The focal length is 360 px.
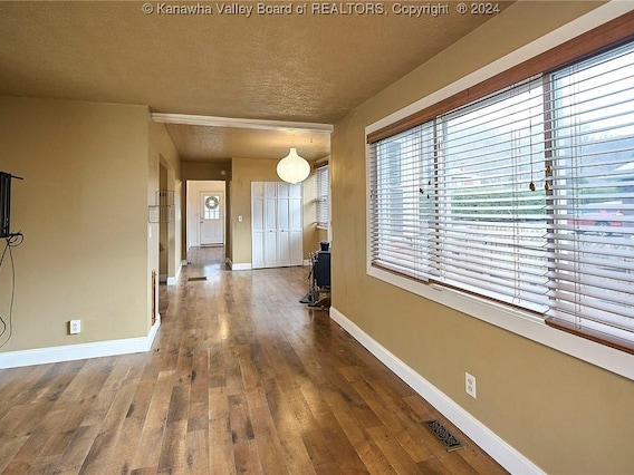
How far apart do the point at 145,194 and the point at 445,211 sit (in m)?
2.72

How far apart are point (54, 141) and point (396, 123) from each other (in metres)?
2.97

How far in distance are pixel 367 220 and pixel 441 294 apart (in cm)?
128

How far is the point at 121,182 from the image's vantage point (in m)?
3.39

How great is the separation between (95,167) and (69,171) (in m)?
0.21

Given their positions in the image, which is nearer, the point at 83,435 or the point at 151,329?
the point at 83,435

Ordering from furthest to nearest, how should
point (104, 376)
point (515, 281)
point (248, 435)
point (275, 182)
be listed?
point (275, 182)
point (104, 376)
point (248, 435)
point (515, 281)

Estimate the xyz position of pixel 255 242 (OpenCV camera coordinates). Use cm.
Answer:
(-138, 11, 810)

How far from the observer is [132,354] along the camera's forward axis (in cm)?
340

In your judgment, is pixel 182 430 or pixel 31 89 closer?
pixel 182 430

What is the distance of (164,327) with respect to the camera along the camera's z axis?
414 centimetres

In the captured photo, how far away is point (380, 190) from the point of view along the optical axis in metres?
3.21

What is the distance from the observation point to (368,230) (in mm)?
3412

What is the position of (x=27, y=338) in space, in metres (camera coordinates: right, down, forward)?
(-2.54, 0.89, 3.20)

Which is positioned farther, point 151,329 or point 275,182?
point 275,182

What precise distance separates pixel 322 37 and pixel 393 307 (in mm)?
2026

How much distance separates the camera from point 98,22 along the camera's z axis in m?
1.91

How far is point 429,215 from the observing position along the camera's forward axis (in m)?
2.51

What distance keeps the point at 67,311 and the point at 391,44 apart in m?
3.46

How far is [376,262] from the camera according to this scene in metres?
3.28

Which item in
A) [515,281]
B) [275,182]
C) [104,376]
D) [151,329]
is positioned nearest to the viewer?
[515,281]

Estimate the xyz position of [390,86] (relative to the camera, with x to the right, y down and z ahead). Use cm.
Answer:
(59, -122, 291)

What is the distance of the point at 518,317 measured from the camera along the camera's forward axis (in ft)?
5.66
